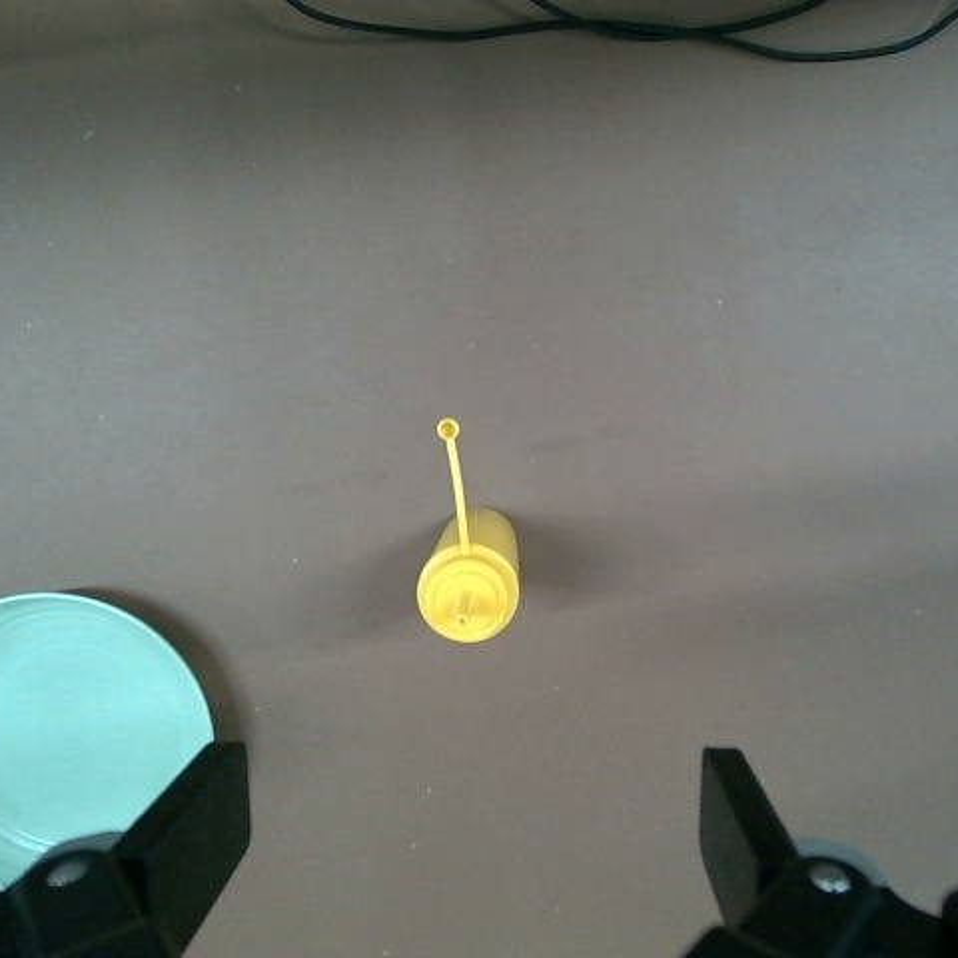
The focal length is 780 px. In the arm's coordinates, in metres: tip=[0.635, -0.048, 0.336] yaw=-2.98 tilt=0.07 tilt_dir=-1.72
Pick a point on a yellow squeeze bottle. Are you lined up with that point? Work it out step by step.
Yellow squeeze bottle: pixel (468, 589)
Spot straight below the gripper: (496, 592)
Gap right in the picture ≈ -0.012 m
Gap up in the picture ≈ 0.001 m
Picture right, in the arm's axes = (cos(yaw), sin(yaw)) = (cos(-2.98), sin(-2.98)) = (-0.987, -0.161)
Picture up, in the arm's axes = (-sin(yaw), cos(yaw)) = (0.161, -0.987)
Move = gap right × picture right + gap up × picture up = -0.012 × (-0.987, -0.161) + 0.001 × (0.161, -0.987) = (0.012, 0.001) m
New position = tip + move = (0.635, -0.048) + (0.012, 0.001) = (0.647, -0.047) m
Length of the move = √(0.012² + 0.001²) = 0.012 m
Lined up (within 0.02 m)? 0.012 < 0.02, so yes
